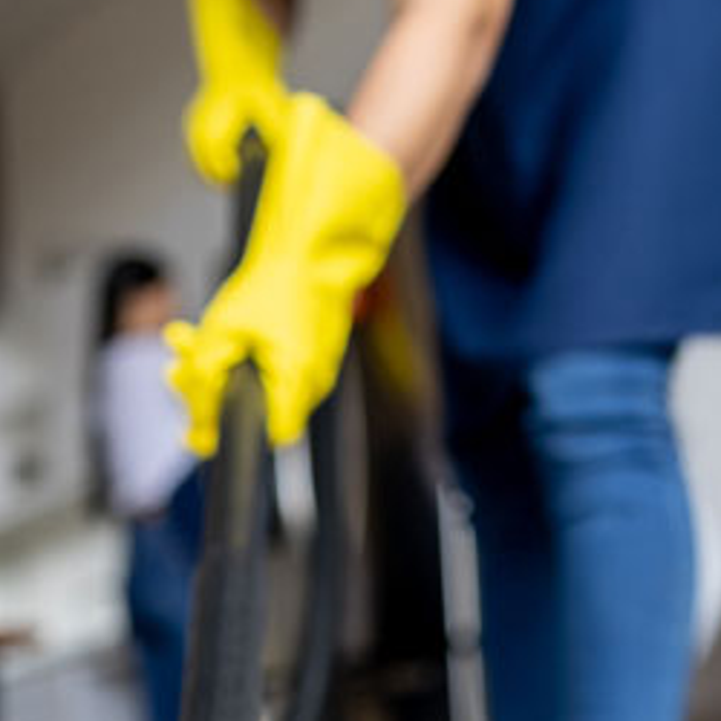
camera-to-blue jeans @ (592, 560) distance: 2.10 m
the yellow rubber glove @ (292, 275) observed depth: 1.63 m
point (676, 197) observed depth: 2.09 m
estimated depth of point (586, 595): 2.09 m
farthest of point (532, 687) and point (209, 630): Point (532, 687)
3D dist the yellow rubber glove @ (292, 275) to the blue jeans @ (592, 560): 0.54 m
